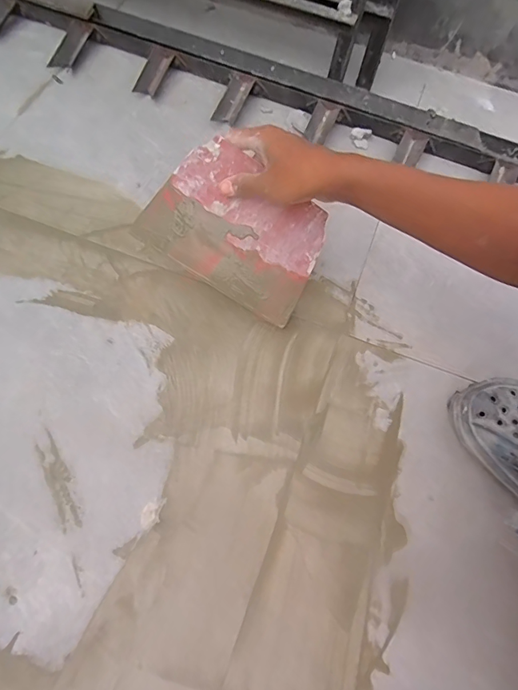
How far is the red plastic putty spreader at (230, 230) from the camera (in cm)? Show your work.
Edge pixels: (163, 185), (308, 280)
True size ≈ 20.0 cm
Size in pixels = √((308 - 163)² + (280 - 185)²) = 173 px
Focal length ≈ 420 px
Distance = focal length × true size / size in pixels = 420 × 20.0 / 173 = 48.6 cm
